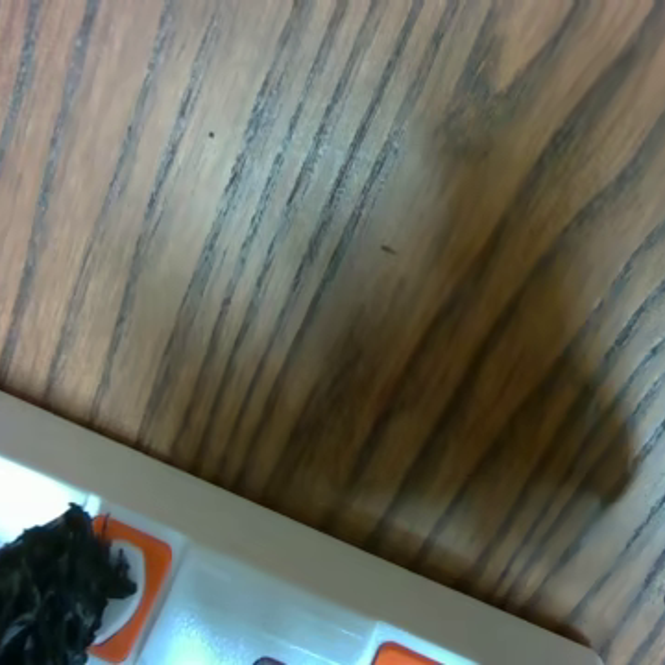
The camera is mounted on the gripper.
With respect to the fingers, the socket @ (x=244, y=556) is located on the left.
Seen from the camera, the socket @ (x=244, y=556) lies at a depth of 10 cm.
